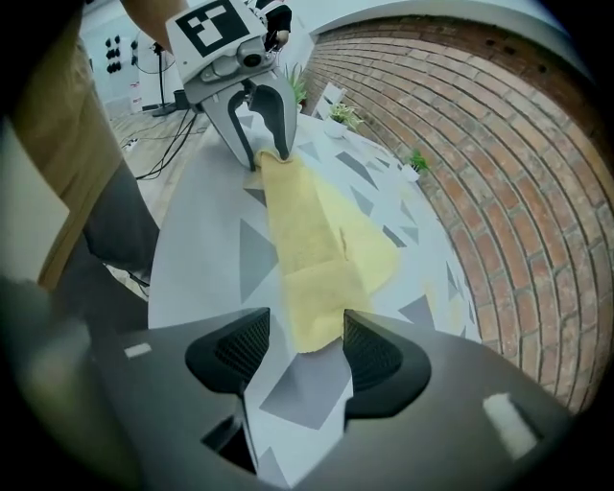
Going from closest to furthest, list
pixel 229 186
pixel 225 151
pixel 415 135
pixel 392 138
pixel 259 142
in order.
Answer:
1. pixel 229 186
2. pixel 225 151
3. pixel 259 142
4. pixel 415 135
5. pixel 392 138

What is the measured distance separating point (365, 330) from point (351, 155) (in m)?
0.360

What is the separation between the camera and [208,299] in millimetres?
95

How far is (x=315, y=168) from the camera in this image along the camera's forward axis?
227mm

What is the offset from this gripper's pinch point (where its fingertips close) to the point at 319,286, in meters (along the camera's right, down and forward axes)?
(0.016, -0.015, 0.006)

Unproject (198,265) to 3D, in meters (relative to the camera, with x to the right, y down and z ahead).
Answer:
(-0.093, 0.022, 0.103)

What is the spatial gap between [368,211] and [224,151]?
241 millimetres

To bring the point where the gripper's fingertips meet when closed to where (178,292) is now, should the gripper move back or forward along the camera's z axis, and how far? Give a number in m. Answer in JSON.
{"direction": "back", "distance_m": 0.019}

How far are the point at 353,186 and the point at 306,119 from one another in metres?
0.280

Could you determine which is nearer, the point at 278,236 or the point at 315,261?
the point at 315,261

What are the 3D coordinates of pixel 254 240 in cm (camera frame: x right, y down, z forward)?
(-5.2, 0.1, 13.3)

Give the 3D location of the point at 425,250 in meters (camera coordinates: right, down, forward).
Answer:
(0.234, 0.023, 0.243)

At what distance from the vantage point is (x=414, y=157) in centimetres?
34.5

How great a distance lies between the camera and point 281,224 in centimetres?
14.6

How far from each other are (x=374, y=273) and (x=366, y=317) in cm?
10.0

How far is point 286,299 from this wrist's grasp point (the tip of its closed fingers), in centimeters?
1.5

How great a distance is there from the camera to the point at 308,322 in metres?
0.104

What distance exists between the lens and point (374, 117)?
1.760ft

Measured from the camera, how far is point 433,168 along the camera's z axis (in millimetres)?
356

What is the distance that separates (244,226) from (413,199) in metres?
0.421

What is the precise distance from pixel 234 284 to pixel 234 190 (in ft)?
0.346

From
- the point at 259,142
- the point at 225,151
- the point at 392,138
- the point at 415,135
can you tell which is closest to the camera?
the point at 225,151

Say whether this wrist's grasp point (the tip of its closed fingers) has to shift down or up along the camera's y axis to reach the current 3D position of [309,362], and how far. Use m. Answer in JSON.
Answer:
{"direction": "down", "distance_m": 0.050}

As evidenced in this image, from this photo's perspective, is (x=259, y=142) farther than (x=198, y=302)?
Yes

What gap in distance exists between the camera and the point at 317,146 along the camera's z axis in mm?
272

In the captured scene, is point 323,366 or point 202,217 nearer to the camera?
point 323,366

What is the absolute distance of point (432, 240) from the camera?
0.278 meters
